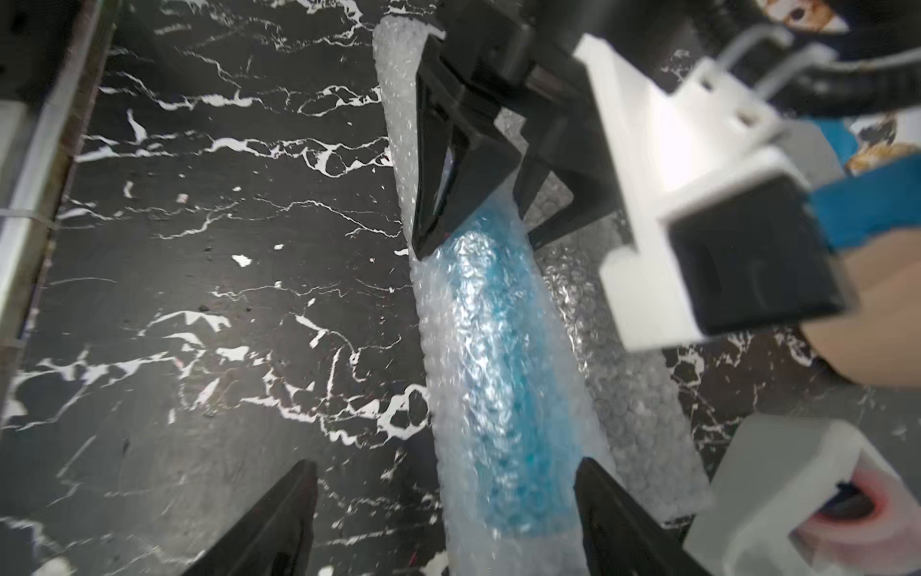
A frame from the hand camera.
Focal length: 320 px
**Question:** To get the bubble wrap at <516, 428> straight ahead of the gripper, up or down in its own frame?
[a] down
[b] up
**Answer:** a

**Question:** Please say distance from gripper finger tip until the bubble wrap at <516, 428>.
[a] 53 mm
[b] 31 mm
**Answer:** a

